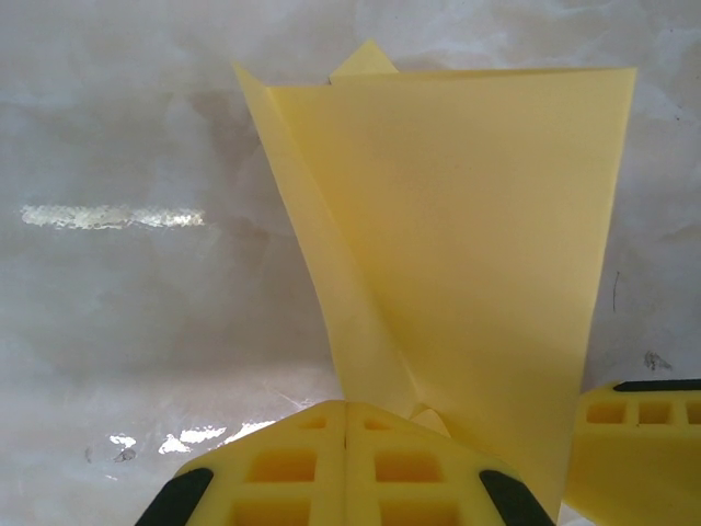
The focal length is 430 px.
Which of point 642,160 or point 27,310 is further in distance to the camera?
point 642,160

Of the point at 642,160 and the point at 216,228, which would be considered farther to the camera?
the point at 642,160

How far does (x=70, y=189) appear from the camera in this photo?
0.112 m

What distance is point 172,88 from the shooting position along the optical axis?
11.3 centimetres

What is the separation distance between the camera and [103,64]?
110mm

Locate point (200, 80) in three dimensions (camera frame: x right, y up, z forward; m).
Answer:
(-0.038, 0.050, 0.114)

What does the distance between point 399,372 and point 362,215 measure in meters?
0.051

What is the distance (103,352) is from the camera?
12.0 centimetres

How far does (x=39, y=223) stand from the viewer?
112 mm

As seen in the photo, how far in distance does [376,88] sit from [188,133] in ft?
0.168

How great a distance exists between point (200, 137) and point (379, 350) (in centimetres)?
8.0

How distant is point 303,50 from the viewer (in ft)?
0.387

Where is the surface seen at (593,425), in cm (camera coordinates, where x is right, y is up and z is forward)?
(7.0, -4.5, 12.0)

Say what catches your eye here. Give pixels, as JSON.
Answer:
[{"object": "paper", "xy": [460, 251]}]

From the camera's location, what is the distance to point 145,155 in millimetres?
114

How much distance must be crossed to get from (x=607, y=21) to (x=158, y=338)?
0.166m

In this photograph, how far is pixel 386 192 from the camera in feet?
0.389
